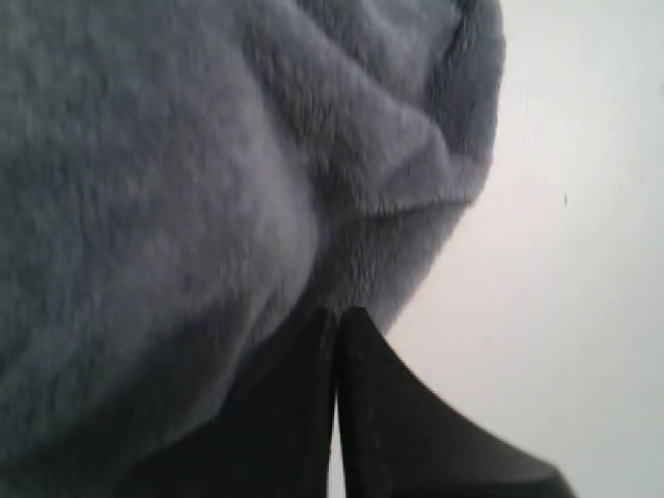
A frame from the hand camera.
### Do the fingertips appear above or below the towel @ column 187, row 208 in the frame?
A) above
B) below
B)

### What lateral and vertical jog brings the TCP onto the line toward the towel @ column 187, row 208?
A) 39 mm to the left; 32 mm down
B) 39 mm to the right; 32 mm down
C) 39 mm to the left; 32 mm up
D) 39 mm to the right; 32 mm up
C)

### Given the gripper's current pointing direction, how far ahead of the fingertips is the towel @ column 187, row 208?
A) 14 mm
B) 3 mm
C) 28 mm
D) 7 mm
C)

